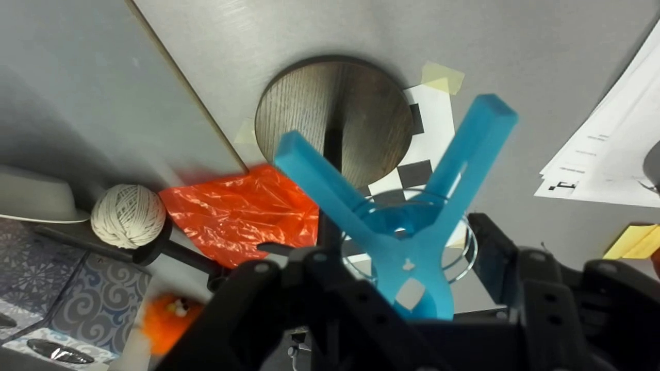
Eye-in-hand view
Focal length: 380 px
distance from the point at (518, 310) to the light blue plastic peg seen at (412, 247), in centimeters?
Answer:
6.7 centimeters
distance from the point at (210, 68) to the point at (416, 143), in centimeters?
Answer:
22.9 centimeters
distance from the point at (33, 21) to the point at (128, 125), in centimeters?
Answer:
11.9 centimeters
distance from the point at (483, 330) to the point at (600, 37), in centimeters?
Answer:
35.7 centimeters
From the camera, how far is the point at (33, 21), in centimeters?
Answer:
34.1 centimeters
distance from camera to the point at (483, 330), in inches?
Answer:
3.7 inches
